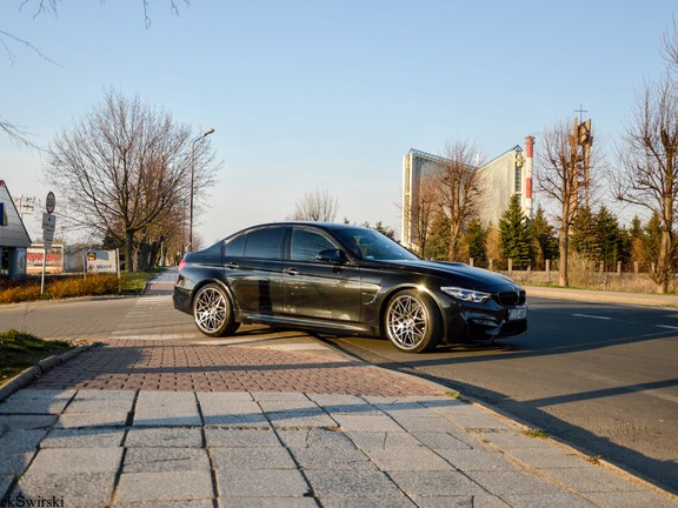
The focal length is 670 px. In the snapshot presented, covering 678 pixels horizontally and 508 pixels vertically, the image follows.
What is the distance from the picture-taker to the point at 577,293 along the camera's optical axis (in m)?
25.5

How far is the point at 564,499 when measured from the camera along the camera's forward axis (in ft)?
10.5

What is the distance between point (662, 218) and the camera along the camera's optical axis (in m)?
30.1

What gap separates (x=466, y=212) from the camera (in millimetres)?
51497

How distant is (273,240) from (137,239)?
47.2 metres

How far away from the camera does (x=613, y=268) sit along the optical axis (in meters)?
56.9

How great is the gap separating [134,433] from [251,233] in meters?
6.42

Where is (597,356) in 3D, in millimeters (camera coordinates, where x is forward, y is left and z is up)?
(8465, -3245, -1294)

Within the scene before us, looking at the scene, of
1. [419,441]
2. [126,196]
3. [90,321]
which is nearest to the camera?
[419,441]

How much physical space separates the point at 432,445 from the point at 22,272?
57640 mm

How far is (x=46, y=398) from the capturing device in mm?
4652

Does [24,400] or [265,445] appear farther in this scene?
[24,400]

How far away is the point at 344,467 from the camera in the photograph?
11.5 feet

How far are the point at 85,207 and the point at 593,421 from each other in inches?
1598

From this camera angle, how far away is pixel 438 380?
22.3 ft

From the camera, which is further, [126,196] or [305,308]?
[126,196]

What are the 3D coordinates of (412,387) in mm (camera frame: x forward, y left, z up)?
(5888, -642, -1166)

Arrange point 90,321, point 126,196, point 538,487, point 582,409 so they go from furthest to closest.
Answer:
point 126,196, point 90,321, point 582,409, point 538,487

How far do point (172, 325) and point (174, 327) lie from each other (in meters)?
0.42

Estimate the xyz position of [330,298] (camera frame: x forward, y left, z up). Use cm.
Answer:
(902, 12, -59)

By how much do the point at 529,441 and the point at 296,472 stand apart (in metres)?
1.66

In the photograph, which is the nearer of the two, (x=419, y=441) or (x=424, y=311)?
(x=419, y=441)

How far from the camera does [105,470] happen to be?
3.24 metres
